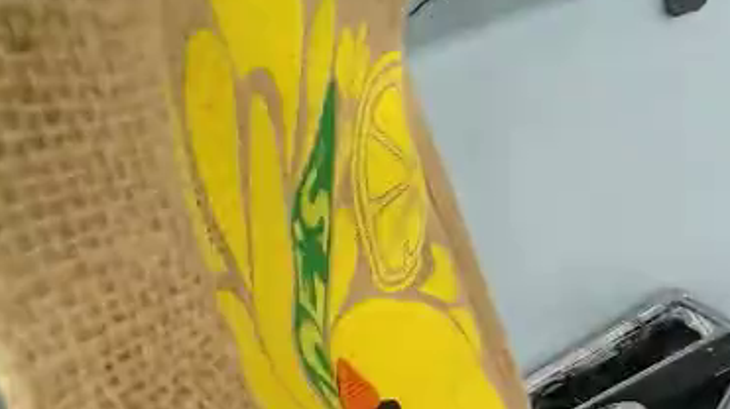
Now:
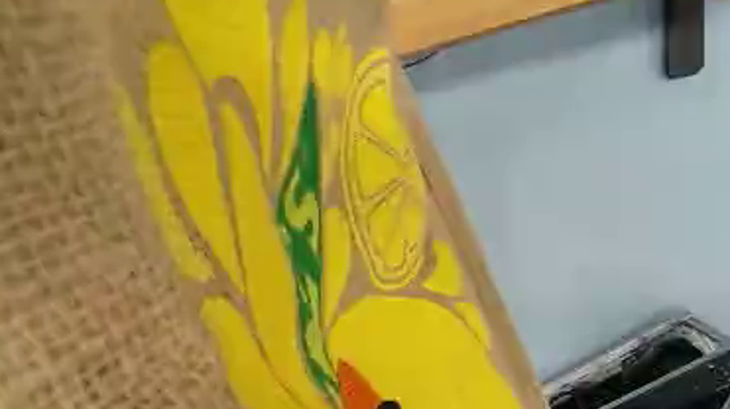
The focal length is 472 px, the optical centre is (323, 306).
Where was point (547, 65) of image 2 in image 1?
[538, 14]
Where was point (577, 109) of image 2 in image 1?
[574, 58]
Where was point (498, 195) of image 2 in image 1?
[496, 159]
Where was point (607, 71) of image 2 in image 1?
[603, 14]
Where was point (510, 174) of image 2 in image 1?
[507, 135]
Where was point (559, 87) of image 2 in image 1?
[553, 36]
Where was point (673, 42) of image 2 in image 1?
out of view
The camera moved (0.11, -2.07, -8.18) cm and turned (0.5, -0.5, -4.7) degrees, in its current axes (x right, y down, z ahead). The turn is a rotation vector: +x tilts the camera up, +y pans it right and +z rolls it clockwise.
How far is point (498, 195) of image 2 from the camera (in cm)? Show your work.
Same point in image 1: (496, 159)
Lens distortion: small
Corrected for the turn = (496, 159) rotated by (-0.5, 0.5, 4.7) degrees = (512, 178)
Parallax in y = 178 - 195 = -17 px
Pixels from centre = 178 - 306 = -128 px
Depth = (focal length × move down - pixels from centre × move ahead) / parallax = (472 × (-2.07) - (-128) × (-8.18)) / (-17) = (-977.04 - 1047.04) / (-17) = -2024.08 / (-17) = 119.1 cm
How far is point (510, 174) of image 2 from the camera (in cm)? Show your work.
Same point in image 1: (507, 135)
Lens distortion: small
Corrected for the turn = (507, 135) rotated by (-0.5, 0.5, 4.7) degrees = (524, 155)
Parallax in y = 155 - 174 = -19 px
Pixels from centre = 155 - 306 = -151 px
Depth = (focal length × move down - pixels from centre × move ahead) / parallax = (472 × (-2.07) - (-151) × (-8.18)) / (-19) = (-977.04 - 1235.18) / (-19) = -2212.22 / (-19) = 116.4 cm
